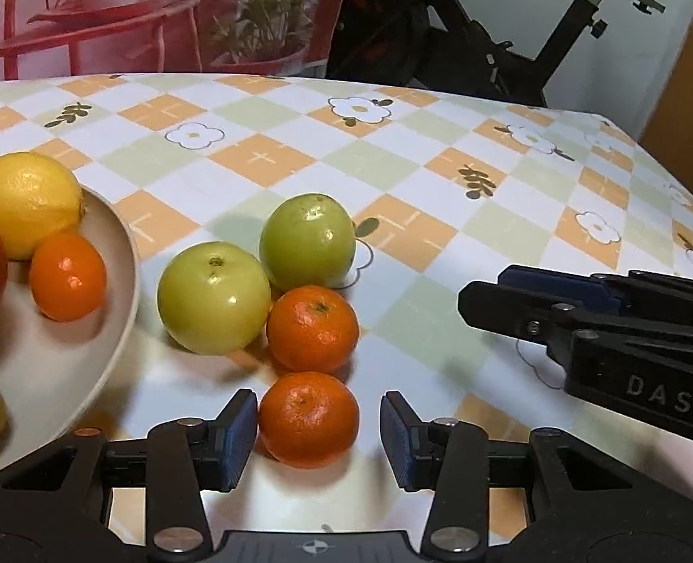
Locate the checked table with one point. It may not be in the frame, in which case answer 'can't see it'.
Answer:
(389, 168)
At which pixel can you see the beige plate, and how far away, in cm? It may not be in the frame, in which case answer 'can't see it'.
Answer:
(119, 268), 18.1cm
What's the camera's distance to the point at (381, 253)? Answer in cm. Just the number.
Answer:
24.1
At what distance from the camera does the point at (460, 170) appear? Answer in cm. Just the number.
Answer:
32.3
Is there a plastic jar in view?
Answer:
no
